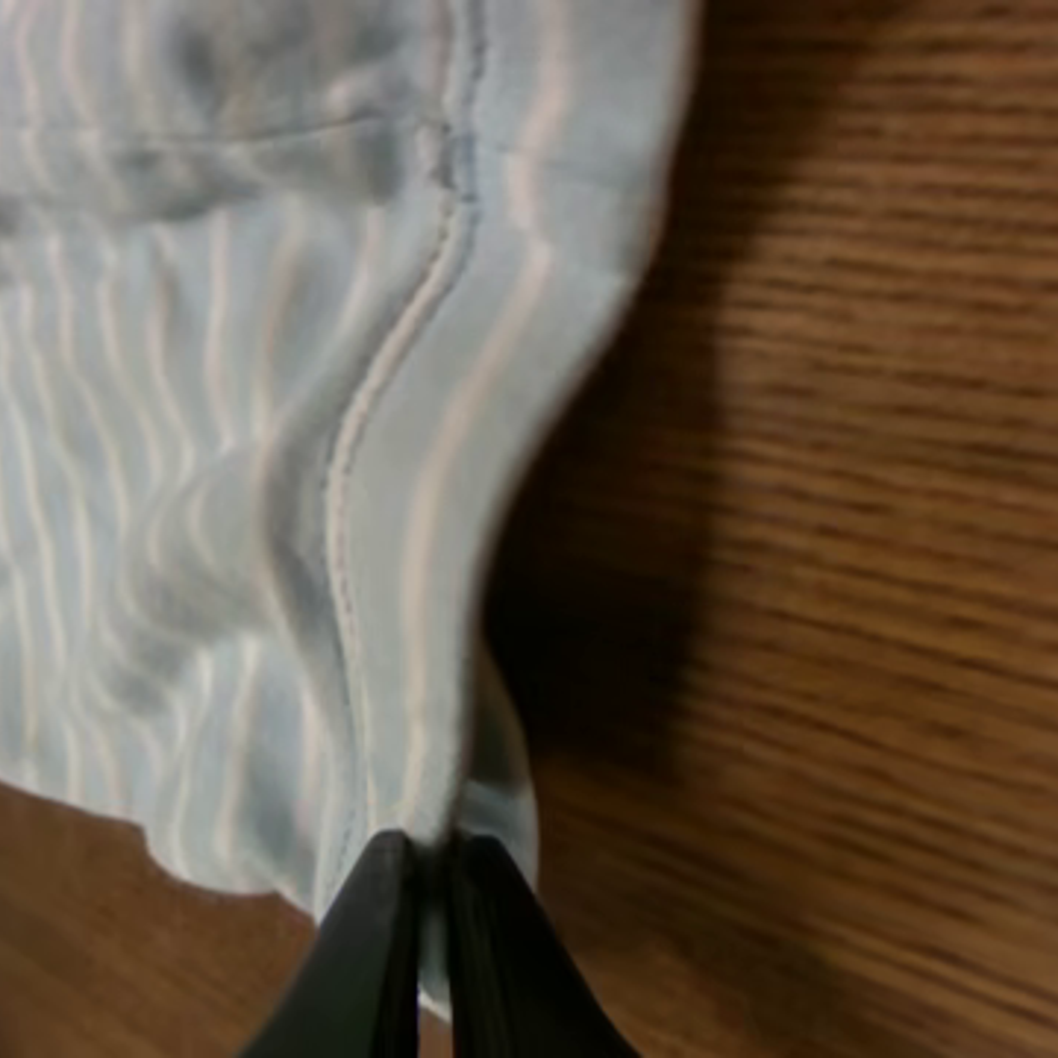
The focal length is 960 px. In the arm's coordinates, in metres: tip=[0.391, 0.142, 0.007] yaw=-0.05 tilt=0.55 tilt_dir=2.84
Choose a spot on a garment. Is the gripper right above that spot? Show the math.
Garment: at (45, 401)
Where the gripper would land: (520, 801)
Offset right in the picture ≈ -0.078 m
Offset up in the picture ≈ 0.038 m
Picture right, in the arm's axes = (cos(yaw), sin(yaw)) = (cos(-0.05), sin(-0.05)) = (0.999, -0.050)
Picture up, in the arm's axes = (-sin(yaw), cos(yaw)) = (0.050, 0.999)
Move = offset right × picture right + offset up × picture up = -0.078 × (0.999, -0.050) + 0.038 × (0.050, 0.999) = (-0.076, 0.042) m
Goal = tip + move = (0.391, 0.142) + (-0.076, 0.042) = (0.315, 0.184) m
Length of the move = √((-0.076)² + 0.042²) = 0.087 m
Lined up (within 0.02 m)? 0.087 ≥ 0.02, so no
